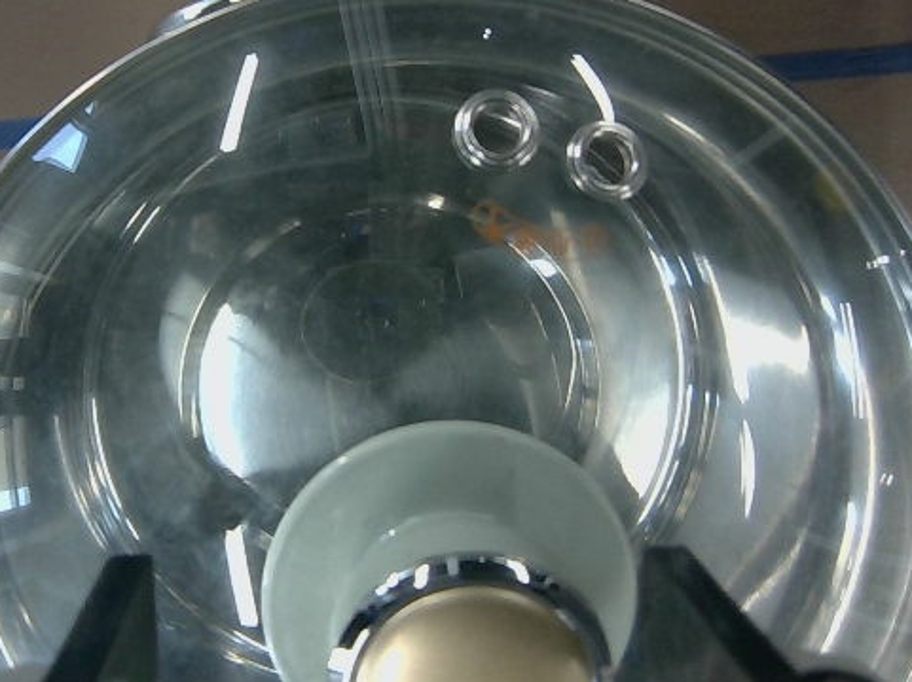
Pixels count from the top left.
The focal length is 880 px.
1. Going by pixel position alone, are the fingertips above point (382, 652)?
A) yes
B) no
A)
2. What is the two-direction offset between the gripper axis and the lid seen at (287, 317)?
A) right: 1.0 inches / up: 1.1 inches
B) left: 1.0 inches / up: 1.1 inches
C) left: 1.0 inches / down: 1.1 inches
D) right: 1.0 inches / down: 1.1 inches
B)
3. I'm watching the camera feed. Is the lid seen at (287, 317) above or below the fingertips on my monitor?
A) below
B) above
B)
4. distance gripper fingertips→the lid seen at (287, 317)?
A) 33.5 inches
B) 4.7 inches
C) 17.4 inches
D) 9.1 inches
B)
